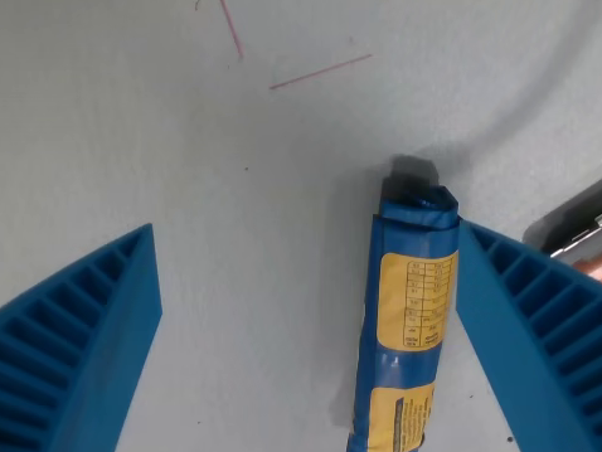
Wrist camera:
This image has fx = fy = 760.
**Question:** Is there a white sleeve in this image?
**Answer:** no

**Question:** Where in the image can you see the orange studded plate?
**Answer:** not in view

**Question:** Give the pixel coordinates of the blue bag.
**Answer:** 406,331

